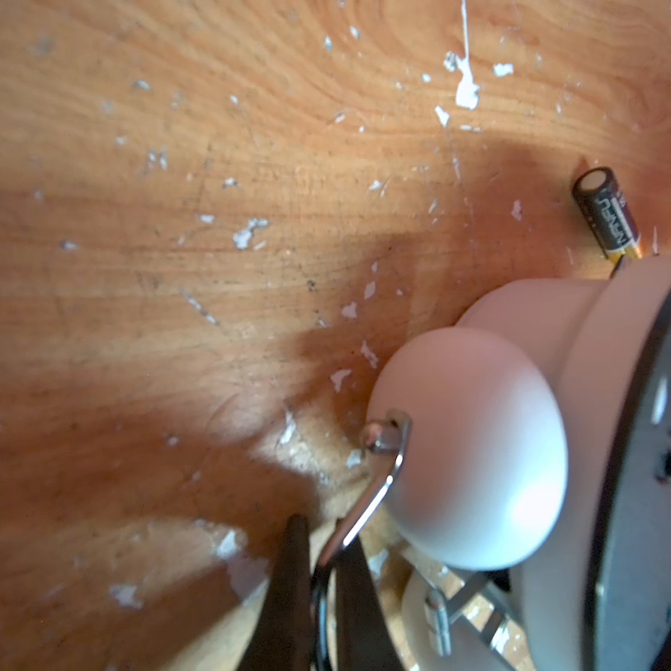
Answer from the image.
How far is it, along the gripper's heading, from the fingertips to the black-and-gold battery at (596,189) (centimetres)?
9.3 centimetres
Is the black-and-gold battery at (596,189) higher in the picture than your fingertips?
yes
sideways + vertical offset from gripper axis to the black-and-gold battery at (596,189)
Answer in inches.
right: 4.1 inches; up: 2.6 inches
